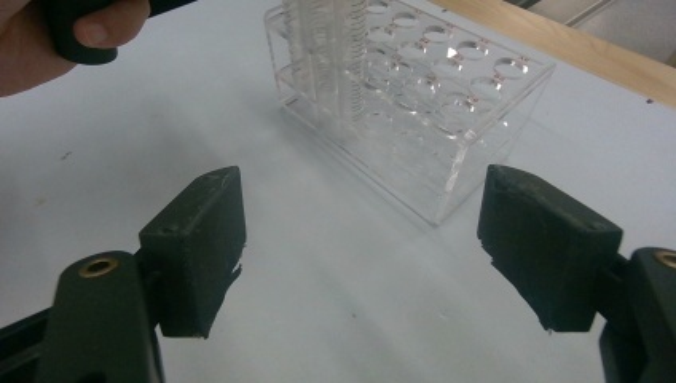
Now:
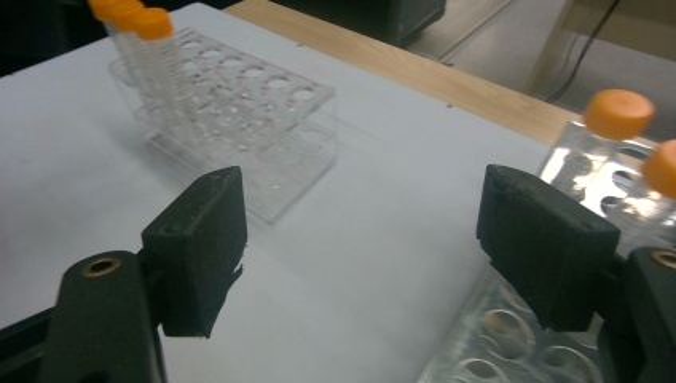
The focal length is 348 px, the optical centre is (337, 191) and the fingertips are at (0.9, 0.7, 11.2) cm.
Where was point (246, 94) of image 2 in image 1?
[432, 66]
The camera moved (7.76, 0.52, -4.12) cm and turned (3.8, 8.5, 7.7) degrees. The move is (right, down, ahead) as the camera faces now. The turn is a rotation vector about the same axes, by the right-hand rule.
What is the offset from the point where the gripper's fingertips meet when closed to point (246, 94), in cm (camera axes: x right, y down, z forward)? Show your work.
Match in image 1: (432, 66)
Lens distortion: small
Without the rotation = (432, 66) rotated by (-3.8, -8.5, -7.7) degrees = (362, 87)
Shift in x = 362 - 246 = 116 px
Pixels from centre = 362 - 337 = 25 px
Depth = (focal length * move right - pixels from centre * move ahead) / shift = (348 * 7.76 - 25 * (-4.12)) / 116 = (2700.48 - (-103)) / 116 = 2803.48 / 116 = 24.2 cm
Right of the camera = (x - centre x) * depth / focal length = (246 - 337) * 24.2 / 348 = -6.3 cm
Down from the camera = (y - centre y) * depth / focal length = (94 - 191) * 24.2 / 348 = -6.7 cm
From the fingertips = (right, down, depth) - fingertips = (-6.3, -6.7, 24.2) - (0.9, 0.7, 11.2) = (-7.2, -7.4, 13.0) cm
Would closing now pinch that exact spot? no
